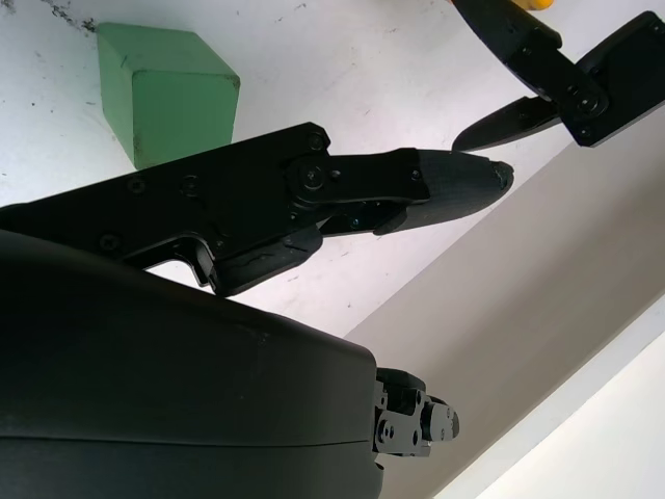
Is pixel (364, 51) in excess of 50 cm from the lens?
1. No
2. Yes
1. No
How far apart are pixel (389, 268) and pixel (177, 44) in real space, point to point?
1. 20.8 cm
2. 90.0 cm
3. 43.2 cm
3. 43.2 cm
Depth of pixel (177, 44) from the viewer?
1. 19.0 cm
2. 11.2 cm
1. 19.0 cm
If you stretched a string from pixel (367, 72) straight to pixel (27, 68), how long would it be?
1. 43.3 cm
2. 20.6 cm
2. 20.6 cm
Along the viewing direction, how far away is pixel (367, 72)?
1. 64.9 cm
2. 30.0 cm
2. 30.0 cm
distance from camera to pixel (637, 233)?
1. 92.1 cm
2. 324.1 cm
3. 172.8 cm
1. 92.1 cm
